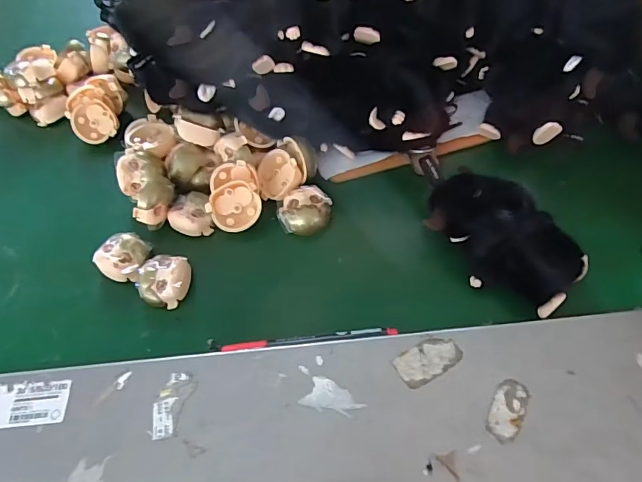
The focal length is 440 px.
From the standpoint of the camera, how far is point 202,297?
0.411 meters

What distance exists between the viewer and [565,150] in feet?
1.534

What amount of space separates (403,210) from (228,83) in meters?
0.209

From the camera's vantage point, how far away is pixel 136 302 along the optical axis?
40.4 centimetres

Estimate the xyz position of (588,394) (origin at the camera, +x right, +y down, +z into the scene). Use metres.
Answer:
(0.187, 0.107, 0.310)

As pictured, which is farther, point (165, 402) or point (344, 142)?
point (344, 142)

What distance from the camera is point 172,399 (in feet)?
1.079

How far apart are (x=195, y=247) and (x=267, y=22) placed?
218mm

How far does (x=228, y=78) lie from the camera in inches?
16.33

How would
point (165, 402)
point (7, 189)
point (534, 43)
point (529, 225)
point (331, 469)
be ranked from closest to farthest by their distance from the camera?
1. point (331, 469)
2. point (165, 402)
3. point (529, 225)
4. point (534, 43)
5. point (7, 189)

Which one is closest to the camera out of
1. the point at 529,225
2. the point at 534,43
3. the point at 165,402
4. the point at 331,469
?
the point at 331,469

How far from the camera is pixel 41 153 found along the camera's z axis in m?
0.514

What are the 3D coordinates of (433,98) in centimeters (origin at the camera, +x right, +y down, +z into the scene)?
(10.4, -13.2, 41.1)

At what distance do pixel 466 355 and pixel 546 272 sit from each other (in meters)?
0.098

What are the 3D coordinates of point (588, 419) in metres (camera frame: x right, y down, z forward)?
(0.181, 0.121, 0.301)

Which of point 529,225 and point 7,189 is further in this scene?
point 7,189

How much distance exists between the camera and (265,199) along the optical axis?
0.450 meters

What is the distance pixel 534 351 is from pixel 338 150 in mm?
259

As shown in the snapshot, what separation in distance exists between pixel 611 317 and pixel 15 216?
0.560m

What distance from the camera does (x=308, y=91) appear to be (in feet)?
1.462

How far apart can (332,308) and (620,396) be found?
0.753 feet

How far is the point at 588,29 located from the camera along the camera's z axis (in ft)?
1.359

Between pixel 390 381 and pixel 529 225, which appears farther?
pixel 529 225
